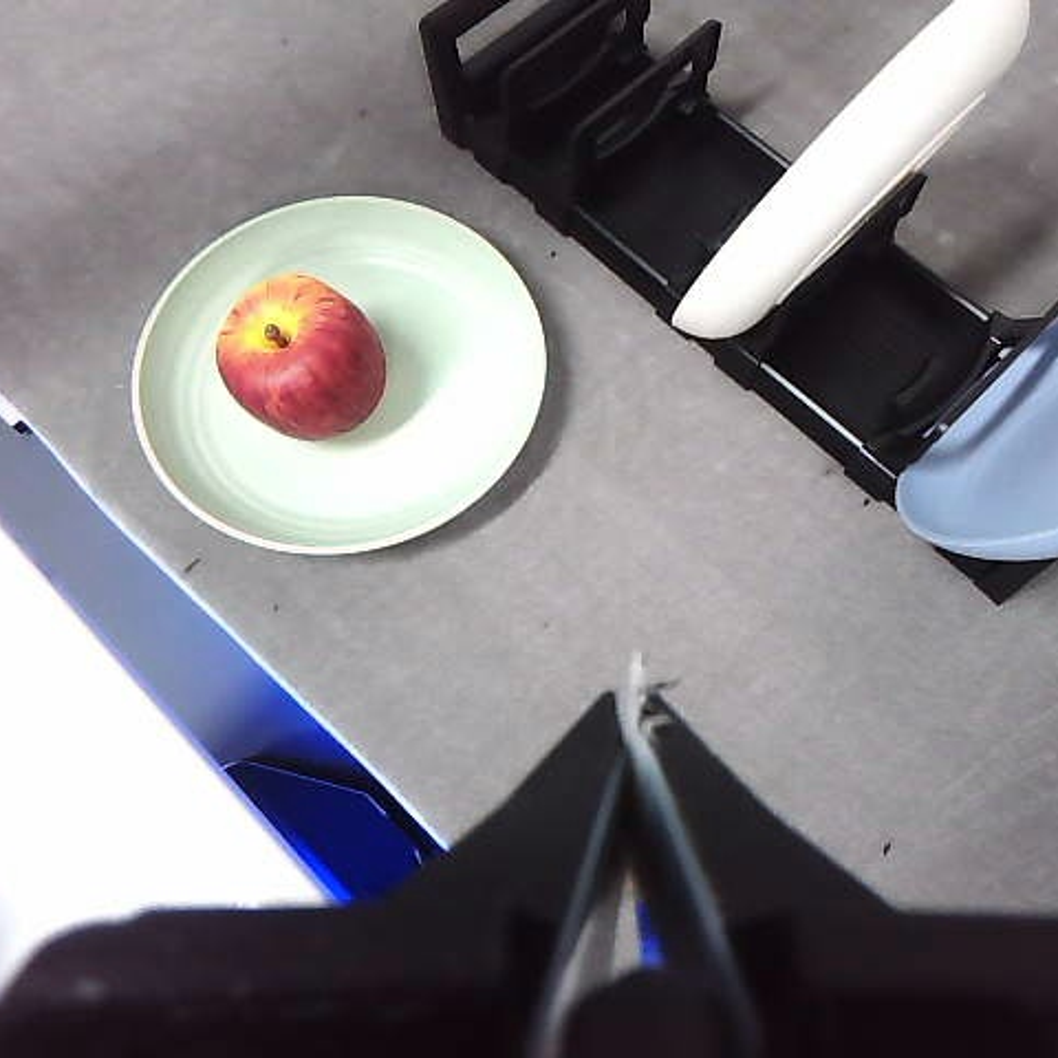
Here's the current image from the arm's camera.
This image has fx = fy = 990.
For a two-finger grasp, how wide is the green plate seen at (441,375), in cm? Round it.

20 cm.

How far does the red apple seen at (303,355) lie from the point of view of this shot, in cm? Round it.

44 cm.

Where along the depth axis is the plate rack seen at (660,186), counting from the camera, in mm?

556 mm.

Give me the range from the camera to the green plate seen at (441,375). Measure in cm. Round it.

51 cm.

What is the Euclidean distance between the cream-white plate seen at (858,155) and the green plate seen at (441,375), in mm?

249 mm.

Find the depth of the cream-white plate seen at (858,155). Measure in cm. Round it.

35 cm.

